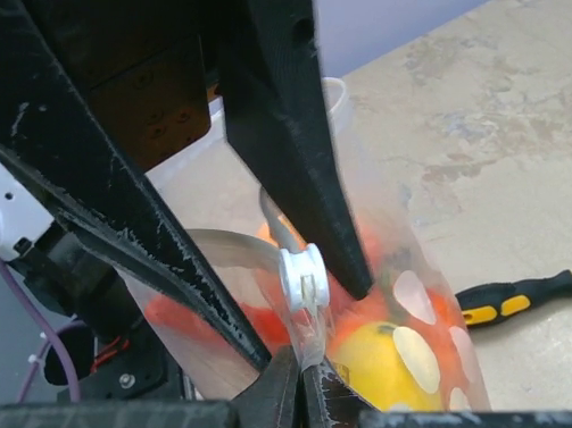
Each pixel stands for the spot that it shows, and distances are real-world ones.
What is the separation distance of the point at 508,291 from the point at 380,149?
10.34 inches

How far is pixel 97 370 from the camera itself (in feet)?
1.585

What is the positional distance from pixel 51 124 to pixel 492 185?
442 millimetres

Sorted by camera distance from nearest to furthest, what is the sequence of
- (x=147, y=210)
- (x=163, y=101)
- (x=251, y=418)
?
(x=251, y=418) < (x=147, y=210) < (x=163, y=101)

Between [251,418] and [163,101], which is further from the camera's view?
[163,101]

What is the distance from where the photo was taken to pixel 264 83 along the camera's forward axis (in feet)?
0.408

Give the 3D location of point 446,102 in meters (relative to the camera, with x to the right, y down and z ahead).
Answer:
(0.192, -0.134, 0.588)

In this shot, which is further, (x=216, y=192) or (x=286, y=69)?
(x=216, y=192)

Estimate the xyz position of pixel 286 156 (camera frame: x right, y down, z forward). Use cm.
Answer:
(0.0, -1.6, 13.7)

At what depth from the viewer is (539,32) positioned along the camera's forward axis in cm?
61.9

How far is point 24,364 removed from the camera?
53.7cm

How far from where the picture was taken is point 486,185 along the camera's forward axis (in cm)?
47.1

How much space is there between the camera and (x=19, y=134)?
98mm

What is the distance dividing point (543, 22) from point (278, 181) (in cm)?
63.4

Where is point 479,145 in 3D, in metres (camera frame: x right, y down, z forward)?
(0.204, -0.072, 0.514)

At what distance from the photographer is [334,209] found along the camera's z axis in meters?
0.140

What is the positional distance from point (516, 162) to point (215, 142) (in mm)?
424

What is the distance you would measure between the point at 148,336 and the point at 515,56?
21.14 inches

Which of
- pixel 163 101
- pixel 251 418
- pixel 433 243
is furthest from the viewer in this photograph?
pixel 433 243

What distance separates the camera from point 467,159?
50.6 cm

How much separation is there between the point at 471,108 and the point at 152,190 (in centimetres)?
51.9

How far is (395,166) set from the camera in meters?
0.543
